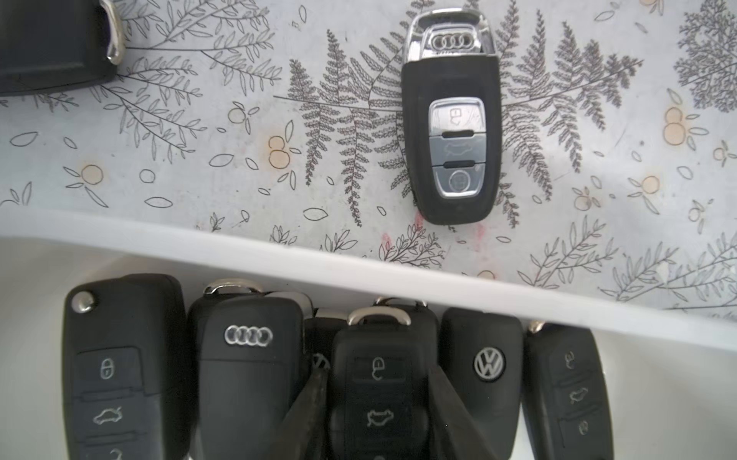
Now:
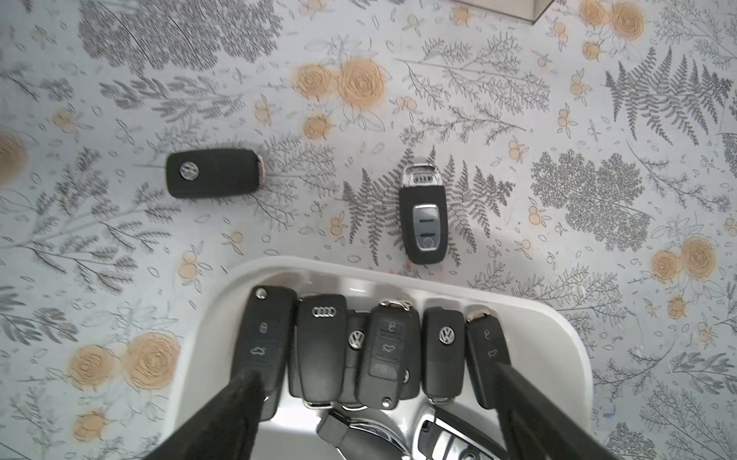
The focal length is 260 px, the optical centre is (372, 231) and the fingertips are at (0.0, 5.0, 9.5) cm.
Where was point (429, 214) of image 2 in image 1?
[464, 120]
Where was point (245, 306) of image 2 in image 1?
[63, 326]
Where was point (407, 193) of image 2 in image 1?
[417, 74]
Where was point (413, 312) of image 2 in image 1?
[426, 316]
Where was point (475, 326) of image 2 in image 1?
[545, 344]
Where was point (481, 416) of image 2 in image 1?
out of view
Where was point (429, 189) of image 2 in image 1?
[466, 65]
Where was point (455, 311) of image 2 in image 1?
[506, 316]
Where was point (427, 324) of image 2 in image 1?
[449, 335]
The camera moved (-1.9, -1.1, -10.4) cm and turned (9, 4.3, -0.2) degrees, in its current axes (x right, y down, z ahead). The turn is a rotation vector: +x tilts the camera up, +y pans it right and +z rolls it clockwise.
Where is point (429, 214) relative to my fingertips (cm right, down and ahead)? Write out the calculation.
Same point in image 1: (464, 120)
Lens distortion: small
With the camera's turn undone = (464, 120) rotated by (-9, -4.3, 0.2) degrees = (439, 168)
Parallax in y = 168 - 214 = -46 px
Pixels from centre = 168 - 231 = -63 px
Depth = (focal length × move down - pixels from centre × move ahead) / parallax = (260 × (-1.1) - (-63) × (-10.4)) / (-46) = (-286 - 655.2) / (-46) = -941.2 / (-46) = 20.5 cm
Right of the camera = (x - centre x) × depth / focal length = (429 - 372) × 20.5 / 260 = 4.5 cm
Down from the camera = (y - centre y) × depth / focal length = (214 - 231) × 20.5 / 260 = -1.3 cm
Offset = (right, down, depth) - fingertips = (4.5, -1.3, 20.5) - (0.0, 5.0, 9.5) = (4.5, -6.3, 11.0) cm
If I closed now, would that point be between the fingertips? no
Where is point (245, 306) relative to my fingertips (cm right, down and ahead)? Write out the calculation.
Same point in image 1: (63, 326)
Lens distortion: small
With the camera's turn undone = (63, 326) rotated by (-9, -4.3, 0.2) degrees = (-18, 388)
Parallax in x = -18 - 245 = -263 px
Pixels from centre = -18 - 372 = -390 px
Depth = (focal length × move right - pixels from centre × move ahead) / parallax = (260 × (-1.9) - (-390) × (-10.4)) / (-263) = (-494 - 4056) / (-263) = -4550 / (-263) = 17.3 cm
Right of the camera ≈ -8.5 cm
Down from the camera ≈ 4.7 cm
Offset = (right, down, depth) - fingertips = (-8.5, 4.7, 17.3) - (0.0, 5.0, 9.5) = (-8.5, -0.3, 7.8) cm
If I closed now, would that point be between the fingertips? no
